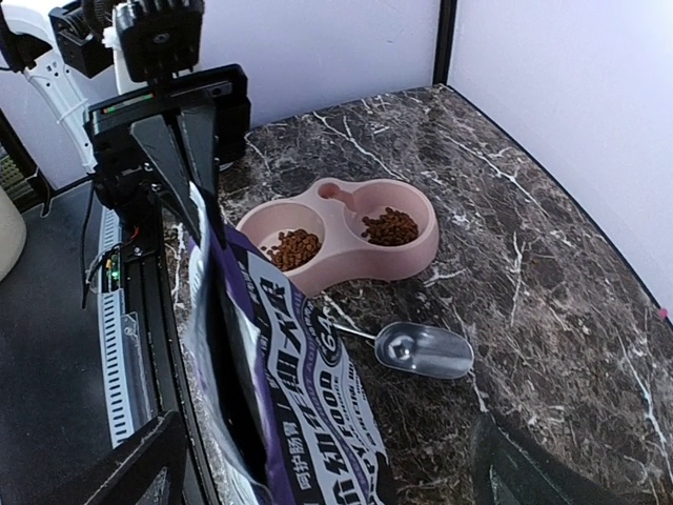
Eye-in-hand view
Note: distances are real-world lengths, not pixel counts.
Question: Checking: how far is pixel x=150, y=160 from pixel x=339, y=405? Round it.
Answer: around 0.19 m

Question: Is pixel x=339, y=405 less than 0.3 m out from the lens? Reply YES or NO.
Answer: YES

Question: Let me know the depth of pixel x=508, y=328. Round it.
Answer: around 0.44 m

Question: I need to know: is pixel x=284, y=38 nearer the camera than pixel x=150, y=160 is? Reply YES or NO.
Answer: NO

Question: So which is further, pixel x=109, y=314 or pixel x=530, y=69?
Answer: pixel x=530, y=69

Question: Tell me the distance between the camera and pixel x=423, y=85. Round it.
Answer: around 0.86 m

